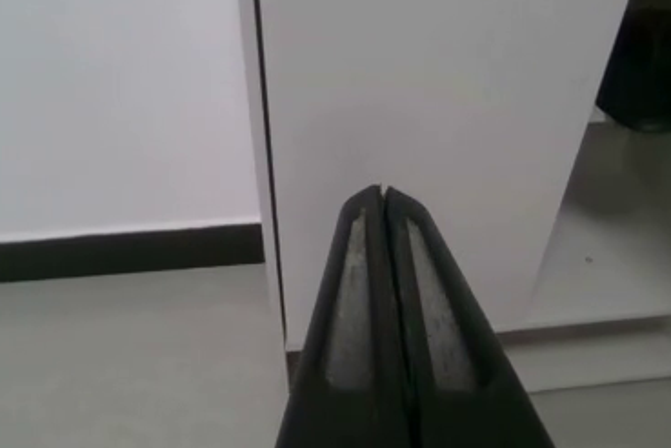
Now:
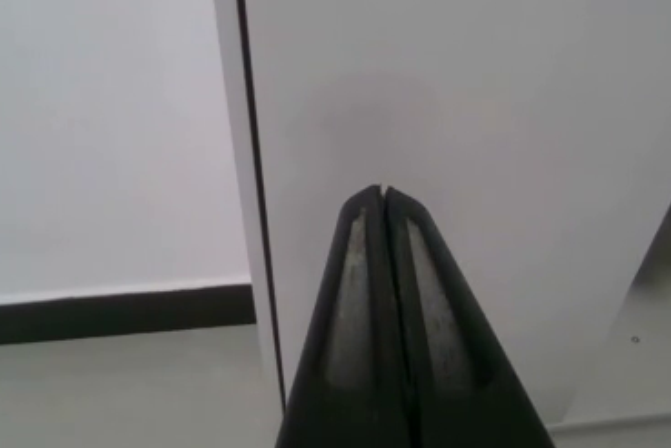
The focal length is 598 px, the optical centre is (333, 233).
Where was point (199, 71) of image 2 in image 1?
[211, 23]
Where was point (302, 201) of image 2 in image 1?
[304, 89]
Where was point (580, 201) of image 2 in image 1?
[522, 99]
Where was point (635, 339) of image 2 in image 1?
[589, 259]
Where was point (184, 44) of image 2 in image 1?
out of view
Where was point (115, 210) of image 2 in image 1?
[134, 151]
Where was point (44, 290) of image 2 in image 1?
[68, 228]
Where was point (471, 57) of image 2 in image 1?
out of view
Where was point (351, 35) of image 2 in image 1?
out of view
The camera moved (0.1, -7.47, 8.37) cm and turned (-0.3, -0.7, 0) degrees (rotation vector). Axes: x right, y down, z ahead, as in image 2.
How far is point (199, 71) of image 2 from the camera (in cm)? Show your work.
Match in image 1: (211, 23)
Lens distortion: small
Corrected for the turn = (211, 23) rotated by (0.3, 0.7, 0) degrees = (218, 20)
Parallax in y = 20 - 71 = -51 px
Pixels from centre = 20 - 233 = -213 px
Depth = (focal length × move down - pixels from centre × move ahead) / parallax = (598 × (-7.47) - (-213) × 8.37) / (-51) = (-4467.06 - (-1782.81)) / (-51) = -2684.25 / (-51) = 52.6 cm
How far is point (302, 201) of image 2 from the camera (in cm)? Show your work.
Match in image 1: (304, 89)
Lens distortion: small
Corrected for the turn = (304, 89) rotated by (0.3, 0.7, 0) degrees = (311, 86)
Parallax in y = 86 - 201 = -115 px
Pixels from centre = 86 - 233 = -147 px
Depth = (focal length × move down - pixels from centre × move ahead) / parallax = (598 × (-7.47) - (-147) × 8.37) / (-115) = (-4467.06 - (-1230.39)) / (-115) = -3236.67 / (-115) = 28.1 cm
